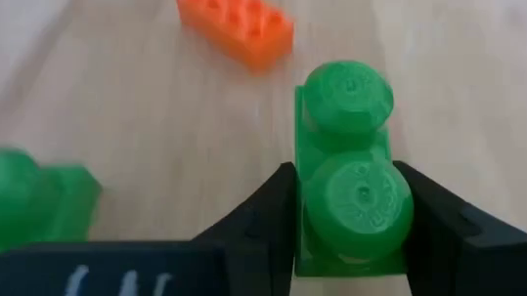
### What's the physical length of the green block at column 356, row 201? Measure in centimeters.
Approx. 5.8 cm.

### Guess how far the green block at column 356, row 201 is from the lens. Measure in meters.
Approx. 0.073 m.

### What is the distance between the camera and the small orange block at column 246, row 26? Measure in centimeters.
Approx. 16.4 cm.

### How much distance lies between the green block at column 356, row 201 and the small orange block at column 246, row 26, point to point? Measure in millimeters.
Approx. 122 mm.

